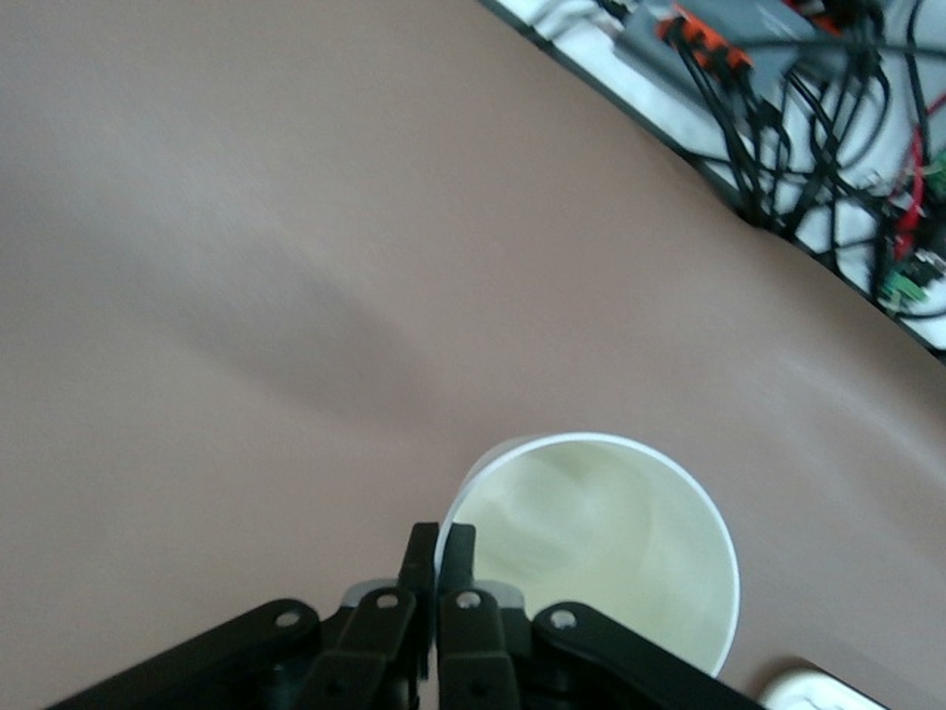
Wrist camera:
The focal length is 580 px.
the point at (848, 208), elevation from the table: 0.0 cm.
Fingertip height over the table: 18.4 cm.
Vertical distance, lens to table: 34.5 cm.
